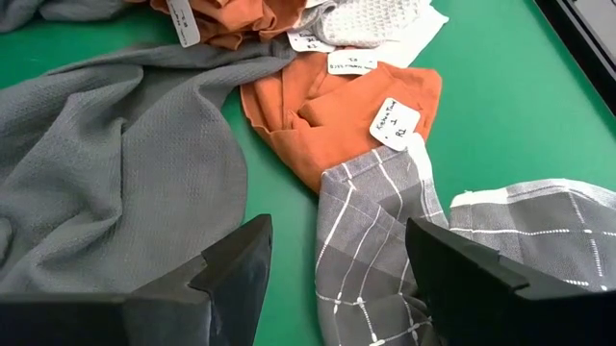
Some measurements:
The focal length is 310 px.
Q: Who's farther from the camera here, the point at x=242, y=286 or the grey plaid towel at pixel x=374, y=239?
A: The grey plaid towel at pixel x=374, y=239
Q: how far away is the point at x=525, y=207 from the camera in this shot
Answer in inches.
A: About 7.6 in
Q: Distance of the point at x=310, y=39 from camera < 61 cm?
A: Yes
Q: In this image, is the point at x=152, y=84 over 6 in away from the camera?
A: Yes
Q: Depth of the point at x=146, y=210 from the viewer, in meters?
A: About 0.244 m
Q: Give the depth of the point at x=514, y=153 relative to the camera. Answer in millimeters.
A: About 299 mm
